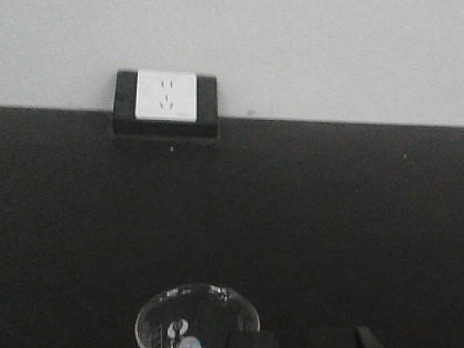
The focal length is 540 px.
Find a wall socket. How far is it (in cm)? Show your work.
Position in the image: (166, 95)
Edges: (135, 94), (196, 97)
Apparent span = √((196 − 135)² + (97 − 94)²) = 61 px
Physical span ≈ 8.5 cm
Distance from the camera = focal length × physical span ÷ apparent span = 540 × 8.5 ÷ 61 = 75.2 cm
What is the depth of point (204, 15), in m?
0.776
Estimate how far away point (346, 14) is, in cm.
80.1
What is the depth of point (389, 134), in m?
0.865
